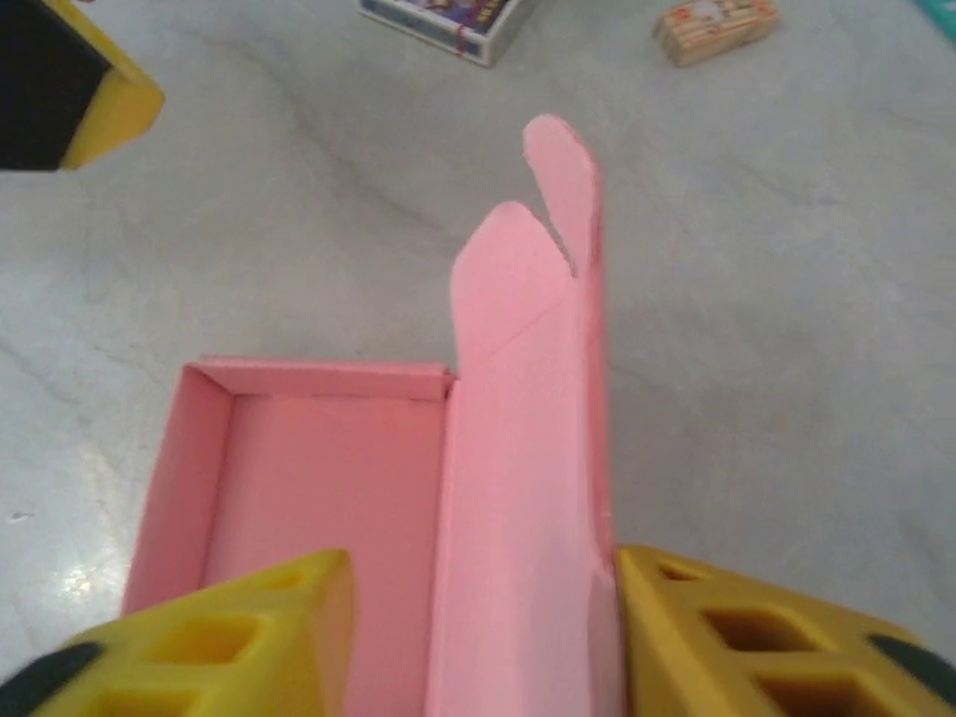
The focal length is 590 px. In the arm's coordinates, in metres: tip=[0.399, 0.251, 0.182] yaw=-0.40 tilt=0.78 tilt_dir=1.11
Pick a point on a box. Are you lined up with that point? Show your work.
Box: at (475, 30)
Going straight down, the gripper lands at: (458, 566)
Offset right in the picture ~ 0.011 m
Offset up in the picture ~ 0.270 m
Picture right, in the arm's axes = (cos(yaw), sin(yaw)) = (cos(-0.40), sin(-0.40)) = (0.921, -0.389)
Picture up, in the arm's axes = (-sin(yaw), cos(yaw)) = (0.389, 0.921)
Move = offset right * picture right + offset up * picture up = 0.011 * (0.921, -0.389) + 0.270 * (0.389, 0.921) = (0.115, 0.244) m
Target = tip + move = (0.399, 0.251) + (0.115, 0.244) = (0.514, 0.495) m
Distance to move = sqrt(0.115**2 + 0.244**2) = 0.270 m
Lined up (within 0.02 m)? 0.270 >= 0.02, so no
